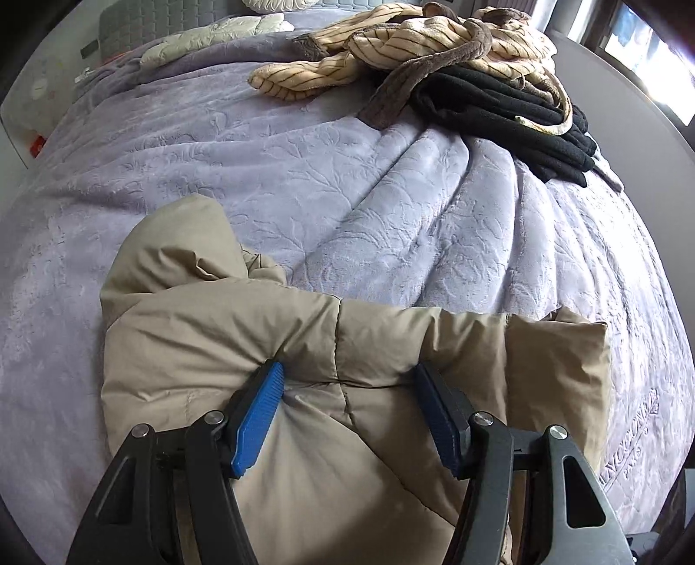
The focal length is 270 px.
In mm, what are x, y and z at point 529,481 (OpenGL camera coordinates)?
(53, -55, -51)

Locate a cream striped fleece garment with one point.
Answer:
(412, 48)

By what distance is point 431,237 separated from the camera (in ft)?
0.605

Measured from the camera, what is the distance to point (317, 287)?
0.161m

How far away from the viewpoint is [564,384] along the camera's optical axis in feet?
0.283

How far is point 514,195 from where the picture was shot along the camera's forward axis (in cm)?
19.9

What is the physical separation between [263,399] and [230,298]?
4.8 cm

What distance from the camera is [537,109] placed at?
24.7 cm

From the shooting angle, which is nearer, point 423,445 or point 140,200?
point 423,445

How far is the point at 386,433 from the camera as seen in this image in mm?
108

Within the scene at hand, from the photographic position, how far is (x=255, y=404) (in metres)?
0.081

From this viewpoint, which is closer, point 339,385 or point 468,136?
point 339,385

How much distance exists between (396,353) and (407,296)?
6.1 centimetres

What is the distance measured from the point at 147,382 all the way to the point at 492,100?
431 mm

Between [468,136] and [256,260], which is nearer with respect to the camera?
[256,260]

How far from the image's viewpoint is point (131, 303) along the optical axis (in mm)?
106

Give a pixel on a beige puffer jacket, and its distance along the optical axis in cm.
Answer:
(226, 330), 10.6 cm

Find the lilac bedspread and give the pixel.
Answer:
[304, 174]

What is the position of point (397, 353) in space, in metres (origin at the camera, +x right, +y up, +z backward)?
(0.020, -0.024, -0.111)

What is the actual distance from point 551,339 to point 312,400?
4.57 inches
